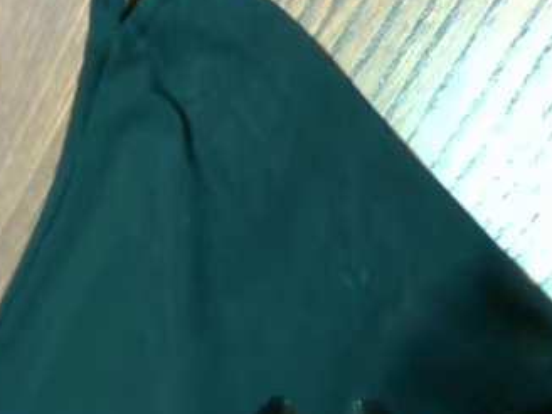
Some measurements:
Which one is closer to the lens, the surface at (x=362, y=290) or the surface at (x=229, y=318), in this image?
The surface at (x=362, y=290)

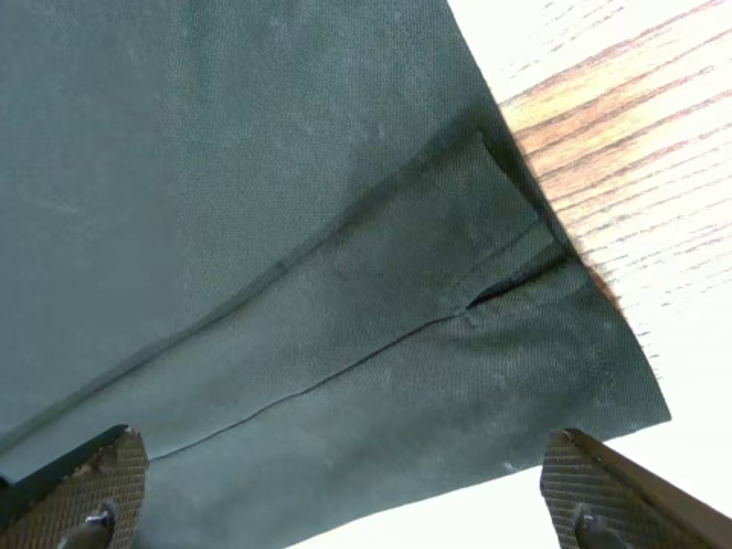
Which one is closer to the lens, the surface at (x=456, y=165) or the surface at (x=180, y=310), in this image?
The surface at (x=456, y=165)

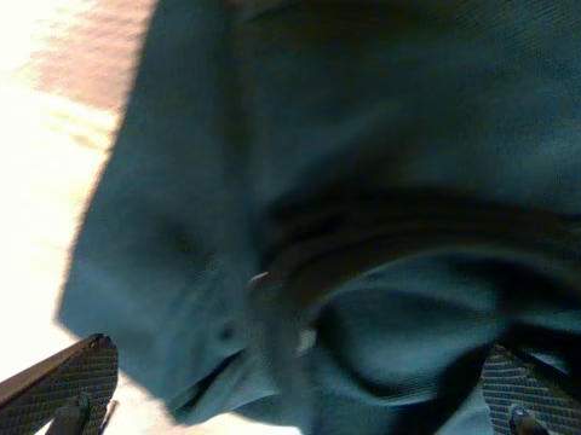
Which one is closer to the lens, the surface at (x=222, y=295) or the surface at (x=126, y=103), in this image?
The surface at (x=126, y=103)

